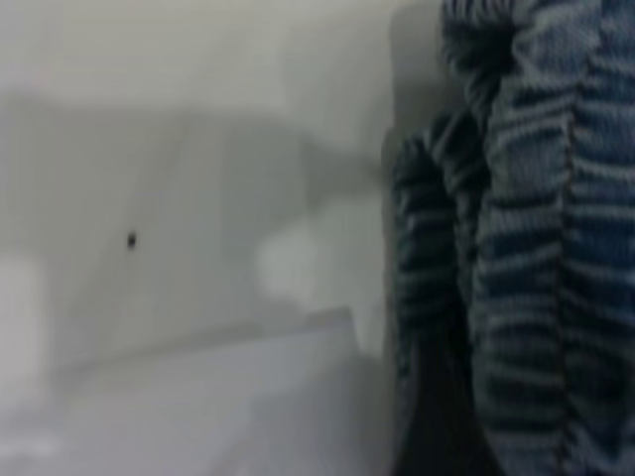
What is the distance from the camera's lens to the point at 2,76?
0.463 feet

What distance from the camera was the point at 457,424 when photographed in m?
0.09

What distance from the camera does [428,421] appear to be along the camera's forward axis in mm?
94

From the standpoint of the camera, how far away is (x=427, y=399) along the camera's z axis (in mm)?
101

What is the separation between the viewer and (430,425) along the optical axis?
0.305ft
